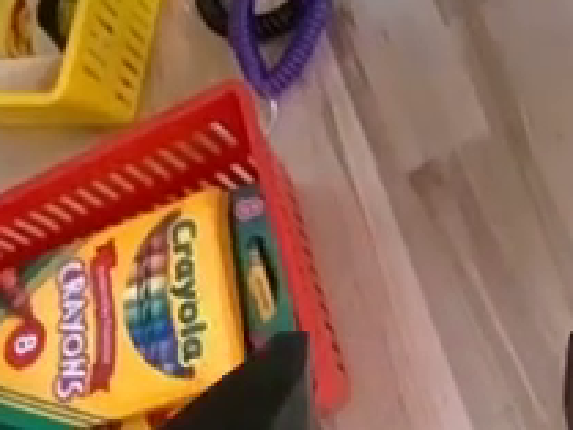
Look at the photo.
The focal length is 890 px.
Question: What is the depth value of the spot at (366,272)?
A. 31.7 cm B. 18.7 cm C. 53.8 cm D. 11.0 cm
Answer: A

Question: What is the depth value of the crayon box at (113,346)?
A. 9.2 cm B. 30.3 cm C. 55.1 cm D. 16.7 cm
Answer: B

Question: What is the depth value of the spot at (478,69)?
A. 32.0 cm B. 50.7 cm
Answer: A

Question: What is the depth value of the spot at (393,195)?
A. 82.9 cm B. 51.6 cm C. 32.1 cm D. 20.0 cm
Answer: C

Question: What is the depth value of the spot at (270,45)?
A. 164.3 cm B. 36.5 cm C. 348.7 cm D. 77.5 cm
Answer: B

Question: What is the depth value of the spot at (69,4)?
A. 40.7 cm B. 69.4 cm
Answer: A

